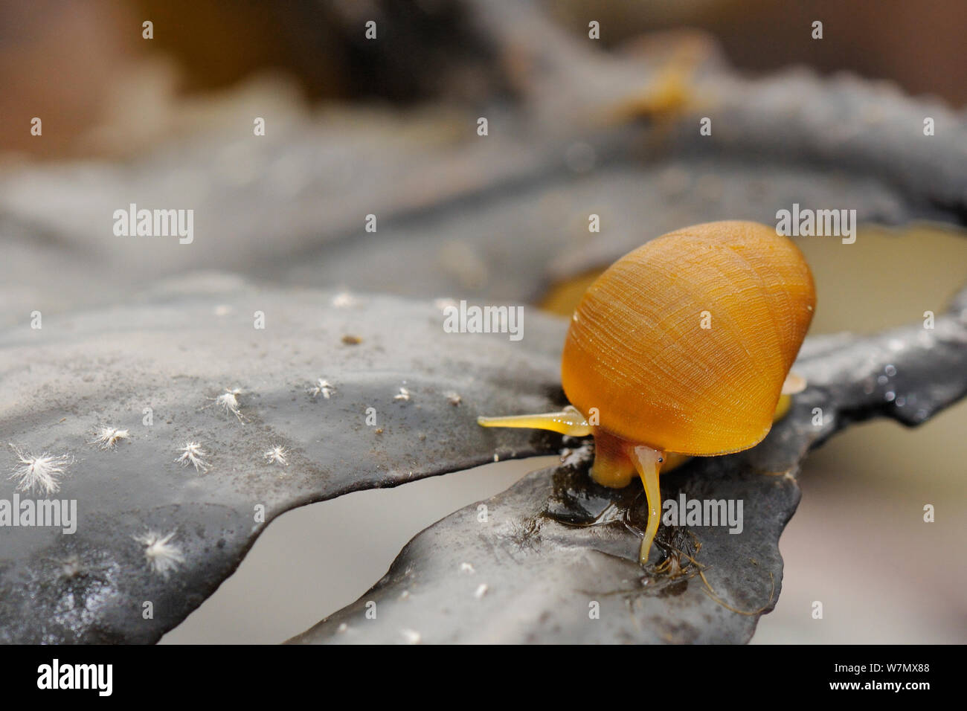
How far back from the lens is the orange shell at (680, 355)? About 5.1 centimetres.
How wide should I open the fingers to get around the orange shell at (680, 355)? About 1.0 centimetres.
